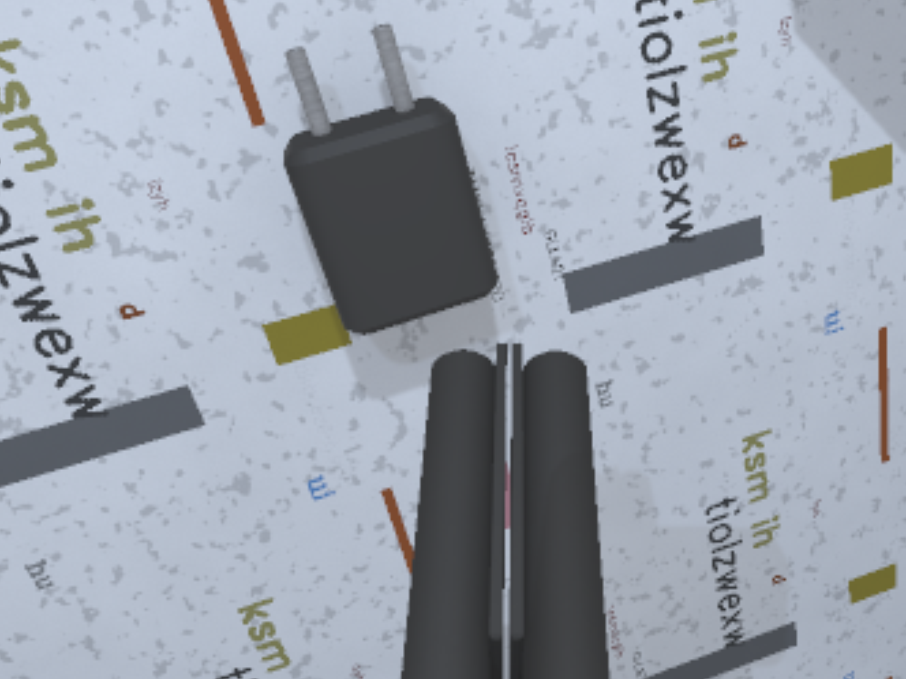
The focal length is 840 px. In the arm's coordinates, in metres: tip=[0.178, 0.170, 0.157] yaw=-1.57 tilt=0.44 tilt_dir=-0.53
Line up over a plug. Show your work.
Plug: pixel (388, 203)
Spot straight below the gripper: (435, 237)
Offset right in the image: about -0.010 m
Offset up in the image: about 0.009 m
Image right, in the arm's axes = (cos(yaw), sin(yaw)) = (cos(-1.57), sin(-1.57)) = (0.001, -1.000)
Image up, in the arm's axes = (-sin(yaw), cos(yaw)) = (1.000, 0.001)
Move = offset right * image right + offset up * image up = -0.010 * (0.001, -1.000) + 0.009 * (1.000, 0.001) = (0.009, 0.010) m
Goal = tip + move = (0.178, 0.170) + (0.009, 0.010) = (0.187, 0.180) m
Distance to move = sqrt(0.009^2 + 0.010^2) = 0.013 m
Lined up already (within 0.02 m)? 0.013 < 0.02, so yes
